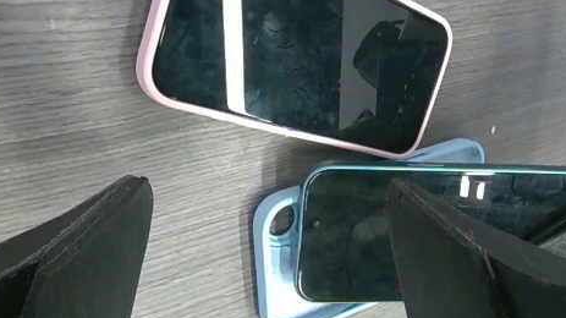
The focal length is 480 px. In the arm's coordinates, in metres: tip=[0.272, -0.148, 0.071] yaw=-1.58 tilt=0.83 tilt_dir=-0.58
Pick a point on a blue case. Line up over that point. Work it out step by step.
Blue case: at (290, 316)
Spot straight below the gripper: (197, 148)
Error right in the image ~ 0.044 m
Error up in the image ~ -0.091 m
Image right, in the arm's axes = (cos(yaw), sin(yaw)) = (cos(-1.58), sin(-1.58)) = (-0.009, -1.000)
Image up, in the arm's axes = (-sin(yaw), cos(yaw)) = (1.000, -0.009)
Move = error right * image right + error up * image up = 0.044 * (-0.009, -1.000) + (-0.091) * (1.000, -0.009) = (-0.091, -0.043) m
Target = tip + move = (0.272, -0.148) + (-0.091, -0.043) = (0.181, -0.191) m
Distance to move = sqrt((-0.091)**2 + (-0.043)**2) = 0.101 m
Lined up before moving (within 0.02 m)? 0.101 >= 0.02, so no
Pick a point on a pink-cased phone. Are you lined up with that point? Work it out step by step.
Pink-cased phone: at (157, 17)
Spot straight below the gripper: (197, 148)
Error right in the image ~ -0.018 m
Error up in the image ~ 0.053 m
Image right, in the arm's axes = (cos(yaw), sin(yaw)) = (cos(-1.58), sin(-1.58)) = (-0.009, -1.000)
Image up, in the arm's axes = (-sin(yaw), cos(yaw)) = (1.000, -0.009)
Move = error right * image right + error up * image up = -0.018 * (-0.009, -1.000) + 0.053 * (1.000, -0.009) = (0.053, 0.018) m
Target = tip + move = (0.272, -0.148) + (0.053, 0.018) = (0.325, -0.130) m
Distance to move = sqrt(0.053**2 + 0.018**2) = 0.056 m
Lined up (within 0.02 m)? 0.056 >= 0.02, so no
